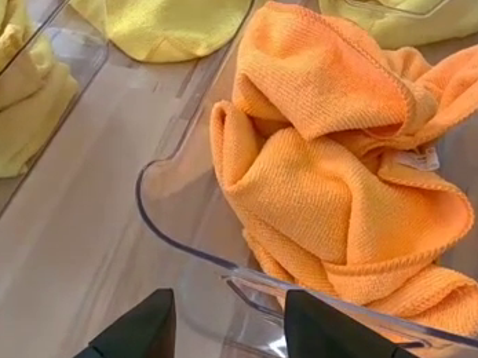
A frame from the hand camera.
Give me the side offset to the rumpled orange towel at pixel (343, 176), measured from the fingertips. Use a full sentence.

The horizontal offset in the image from the tool tip to the rumpled orange towel at pixel (343, 176) is 6.8 centimeters to the right.

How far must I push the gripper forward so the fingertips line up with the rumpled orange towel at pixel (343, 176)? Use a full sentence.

The remaining forward travel before the fingers are even with the rumpled orange towel at pixel (343, 176) is 13.7 centimeters.

